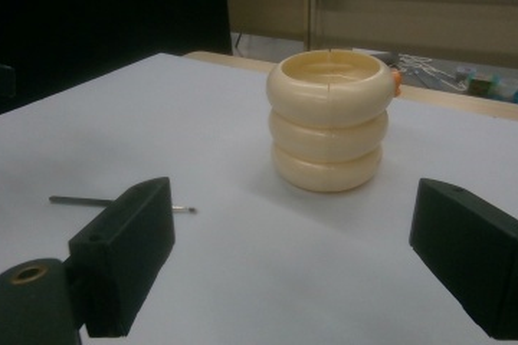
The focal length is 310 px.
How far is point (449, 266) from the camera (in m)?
0.08
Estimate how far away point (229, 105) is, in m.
0.43
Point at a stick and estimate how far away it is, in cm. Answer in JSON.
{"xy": [82, 200], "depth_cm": 29.7}
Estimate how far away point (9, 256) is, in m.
0.25
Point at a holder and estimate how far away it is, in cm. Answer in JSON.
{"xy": [328, 120], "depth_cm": 23.1}
